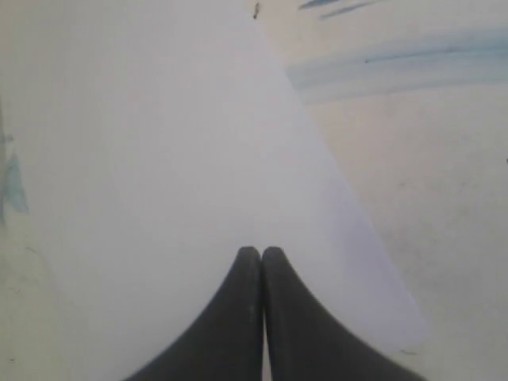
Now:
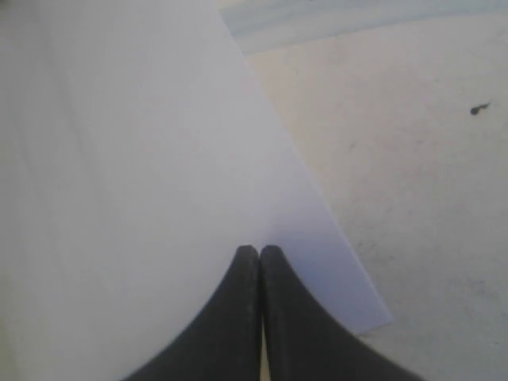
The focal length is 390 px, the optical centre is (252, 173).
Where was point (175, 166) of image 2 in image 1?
[252, 205]
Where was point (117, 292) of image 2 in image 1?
[192, 314]
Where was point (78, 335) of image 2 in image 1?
[152, 353]
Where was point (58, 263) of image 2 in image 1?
[137, 286]
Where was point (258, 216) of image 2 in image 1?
[327, 252]
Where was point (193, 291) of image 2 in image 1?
hidden
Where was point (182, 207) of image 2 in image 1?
[256, 241]
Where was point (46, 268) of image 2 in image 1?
[125, 291]
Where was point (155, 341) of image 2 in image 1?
hidden
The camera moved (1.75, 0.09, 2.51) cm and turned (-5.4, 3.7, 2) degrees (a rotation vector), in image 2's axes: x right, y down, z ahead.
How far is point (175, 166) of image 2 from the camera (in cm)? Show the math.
In image 1: (252, 205)
Lens distortion: small
Without the rotation = (252, 205) rotated by (5.4, -3.7, -2) degrees = (227, 169)
Disparity in x = 227 - 175 = 52 px
Pixels from centre = 227 - 252 = -25 px
Depth = (focal length · move right - pixels from centre · move ahead) / disparity = (390 · 1.75 - (-25) · 2.51) / 52 = (682.5 - (-62.75)) / 52 = 745.25 / 52 = 14.3 cm
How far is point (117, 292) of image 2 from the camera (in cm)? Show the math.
In image 1: (192, 314)
Lens distortion: small
Without the rotation = (192, 314) rotated by (5.4, -3.7, -2) degrees = (172, 277)
Disparity in x = 172 - 117 = 55 px
Pixels from centre = 172 - 252 = -80 px
Depth = (focal length · move right - pixels from centre · move ahead) / disparity = (390 · 1.75 - (-80) · 2.51) / 55 = (682.5 - (-200.8)) / 55 = 883.3 / 55 = 16.1 cm
